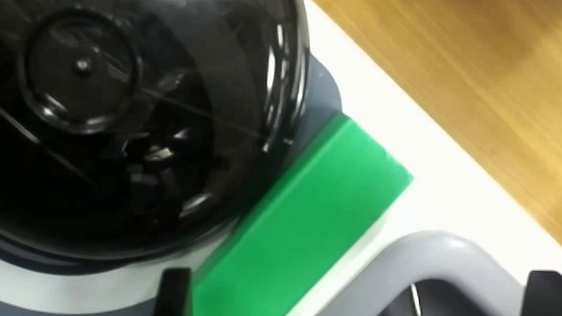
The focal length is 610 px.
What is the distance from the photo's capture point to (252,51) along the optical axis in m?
0.18

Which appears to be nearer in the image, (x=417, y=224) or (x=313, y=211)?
(x=313, y=211)

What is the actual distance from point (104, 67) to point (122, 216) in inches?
1.73

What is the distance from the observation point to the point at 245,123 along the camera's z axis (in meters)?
0.18

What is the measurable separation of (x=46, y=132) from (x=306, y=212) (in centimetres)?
7.8

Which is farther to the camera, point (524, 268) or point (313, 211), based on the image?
point (524, 268)

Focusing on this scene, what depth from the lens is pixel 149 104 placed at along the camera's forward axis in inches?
6.80

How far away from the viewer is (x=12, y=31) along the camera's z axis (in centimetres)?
16.3

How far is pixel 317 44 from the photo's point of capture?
0.610 feet

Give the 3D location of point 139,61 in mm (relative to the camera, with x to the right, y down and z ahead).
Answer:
(-39, -26, 169)

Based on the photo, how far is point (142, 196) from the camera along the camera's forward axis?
0.18m

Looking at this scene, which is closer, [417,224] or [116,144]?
[116,144]

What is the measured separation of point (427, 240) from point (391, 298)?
0.91 inches

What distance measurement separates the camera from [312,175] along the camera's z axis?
0.18 m

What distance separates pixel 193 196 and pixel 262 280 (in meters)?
0.03

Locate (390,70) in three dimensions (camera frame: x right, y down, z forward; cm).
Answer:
(12.4, -10.0, 72.0)

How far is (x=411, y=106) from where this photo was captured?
19.4 cm

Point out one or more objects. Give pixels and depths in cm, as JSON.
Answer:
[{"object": "black domed lid", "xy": [83, 188], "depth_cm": 17.6}, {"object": "sink", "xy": [438, 251], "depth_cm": 20.3}, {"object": "green block", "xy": [288, 248], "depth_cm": 18.2}]
